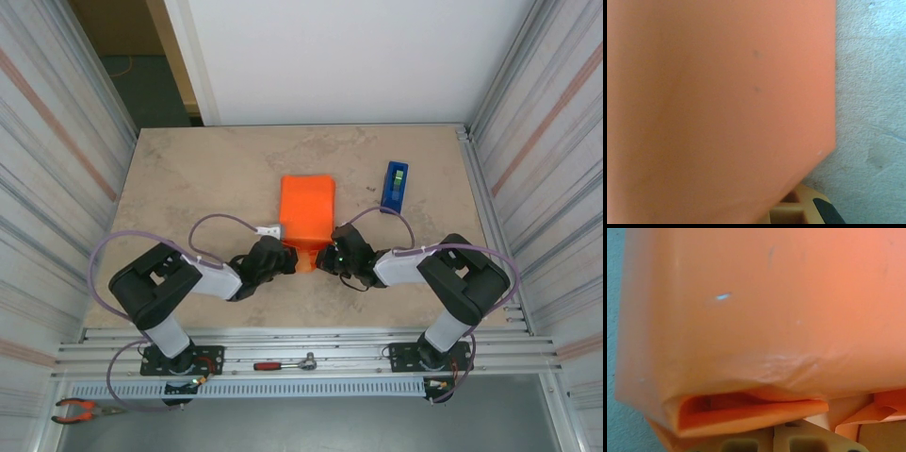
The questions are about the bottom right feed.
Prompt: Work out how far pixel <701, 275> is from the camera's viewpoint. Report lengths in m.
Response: About 0.051 metres from the camera.

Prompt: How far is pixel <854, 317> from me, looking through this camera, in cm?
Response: Looks like 6.0 centimetres.

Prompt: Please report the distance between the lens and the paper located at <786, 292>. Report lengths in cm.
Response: It's roughly 5.5 centimetres from the lens.

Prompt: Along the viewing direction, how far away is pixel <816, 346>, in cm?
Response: Roughly 5.5 centimetres.

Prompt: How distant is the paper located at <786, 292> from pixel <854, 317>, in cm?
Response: Estimated: 2.0 centimetres.

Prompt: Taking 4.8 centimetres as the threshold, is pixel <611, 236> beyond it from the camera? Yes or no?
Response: yes

